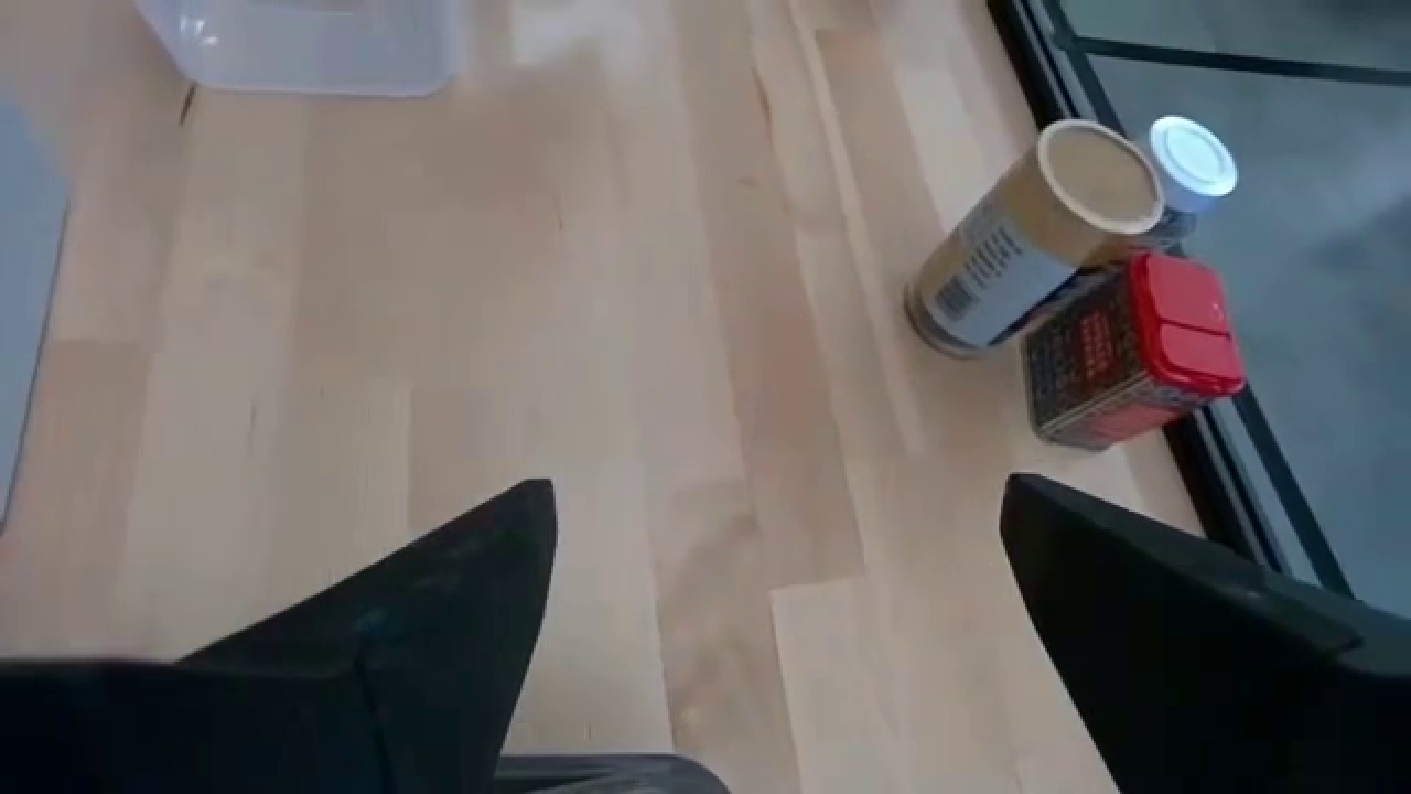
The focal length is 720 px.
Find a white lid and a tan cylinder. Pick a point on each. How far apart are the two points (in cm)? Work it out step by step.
White lid: pixel (1193, 157), depth ≈ 31.8 cm
Tan cylinder: pixel (1070, 201), depth ≈ 27.9 cm
Difference in the image plane ≈ 8.1 cm
Depth difference = 31.8 - 27.9 = 3.9 cm
Distance = √(difference in the image plane² + depth difference²) = √(8.1² + 3.9²) = 9.0 cm
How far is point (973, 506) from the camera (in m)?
0.342
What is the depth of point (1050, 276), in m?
0.307
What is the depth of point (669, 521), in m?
0.304
